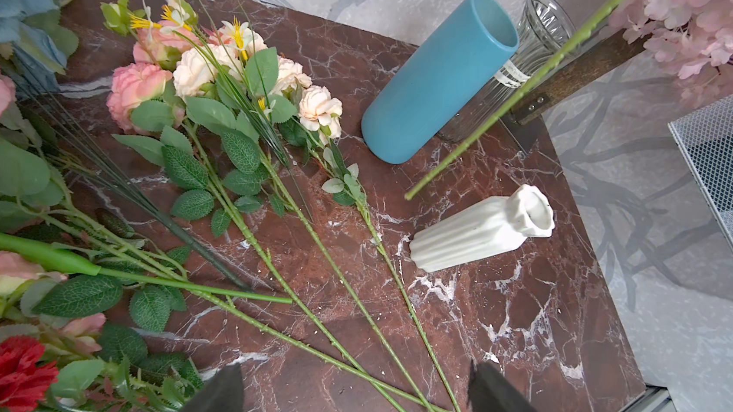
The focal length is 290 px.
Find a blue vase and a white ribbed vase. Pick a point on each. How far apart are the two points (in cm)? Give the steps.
Blue vase: pixel (433, 80), depth ≈ 33.3 cm
White ribbed vase: pixel (483, 230), depth ≈ 31.6 cm
Difference in the image plane ≈ 16.7 cm
Depth difference = 33.3 − 31.6 = 1.7 cm
Distance = √(difference in the image plane² + depth difference²) = √(16.7² + 1.7²) = 16.8 cm
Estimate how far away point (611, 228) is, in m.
0.692
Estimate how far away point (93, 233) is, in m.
0.259
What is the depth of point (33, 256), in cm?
22.2
